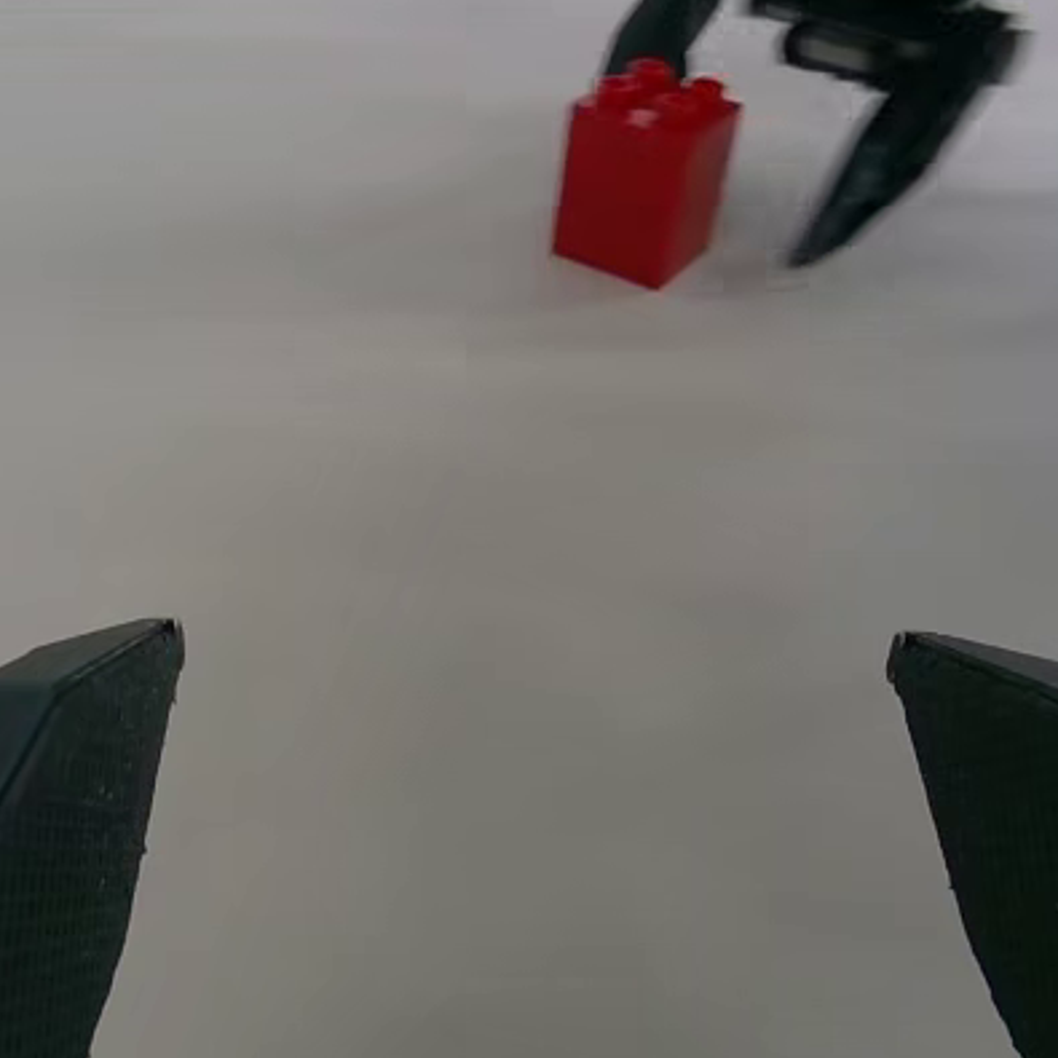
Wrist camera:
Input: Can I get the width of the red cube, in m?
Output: about 0.041 meters
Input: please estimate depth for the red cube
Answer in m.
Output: about 0.255 meters
